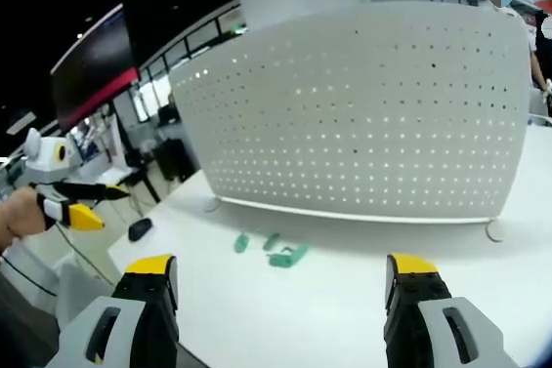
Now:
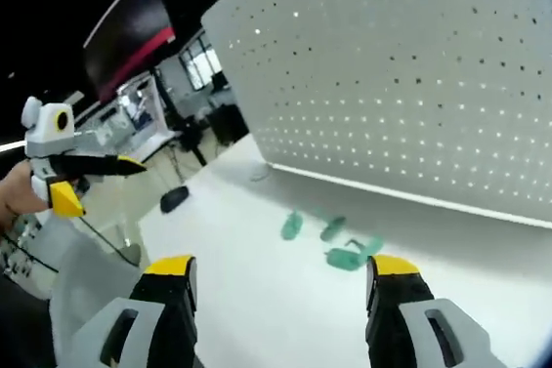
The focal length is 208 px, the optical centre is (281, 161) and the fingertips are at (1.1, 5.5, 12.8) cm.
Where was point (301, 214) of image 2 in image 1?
[247, 234]
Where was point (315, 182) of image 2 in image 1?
[257, 210]
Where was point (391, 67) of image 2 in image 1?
[331, 111]
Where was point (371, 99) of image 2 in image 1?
[311, 135]
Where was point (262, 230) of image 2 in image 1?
[217, 249]
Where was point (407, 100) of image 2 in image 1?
[344, 134]
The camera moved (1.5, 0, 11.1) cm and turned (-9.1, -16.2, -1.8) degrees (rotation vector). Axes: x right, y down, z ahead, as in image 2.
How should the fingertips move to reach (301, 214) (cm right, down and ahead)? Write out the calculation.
Same point in image 1: (247, 234)
Lens distortion: too large to triangulate
Estimated depth: about 33.0 cm
Right of the camera: about 3.2 cm
Down from the camera: about 8.7 cm
From the fingertips = (right, down, depth) - fingertips = (3.2, 8.7, 33.0) - (1.1, 5.5, 12.8) = (2.1, 3.2, 20.2) cm
Between the fingers? no
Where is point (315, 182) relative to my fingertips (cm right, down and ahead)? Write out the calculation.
Same point in image 1: (257, 210)
Lens distortion: small
Corrected for the turn = (257, 210) rotated by (9.1, 16.2, 1.8) degrees = (315, 176)
Shift in y = 176 - 182 = -6 px, too small to triangulate
Estimated depth: about 38.6 cm
Right of the camera = (x - centre x) * depth / focal length = (315 - 281) * 38.6 / 208 = 6.3 cm
Down from the camera = (y - centre y) * depth / focal length = (182 - 161) * 38.6 / 208 = 3.9 cm
From the fingertips = (right, down, depth) - fingertips = (6.3, 3.9, 38.6) - (1.1, 5.5, 12.8) = (5.2, -1.6, 25.8) cm
Between the fingers? no
